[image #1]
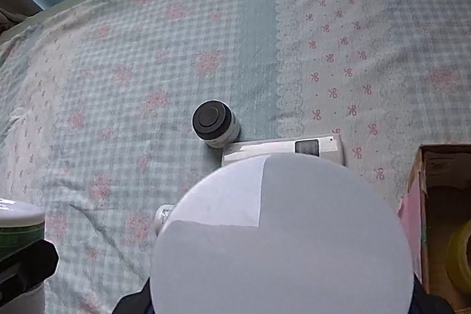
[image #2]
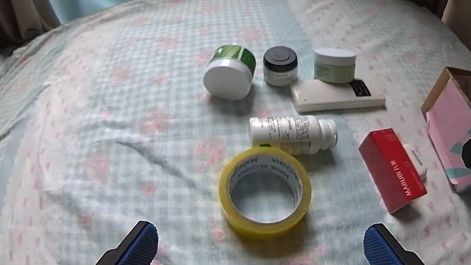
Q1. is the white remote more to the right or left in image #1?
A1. right

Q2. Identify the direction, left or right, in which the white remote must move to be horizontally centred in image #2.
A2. left

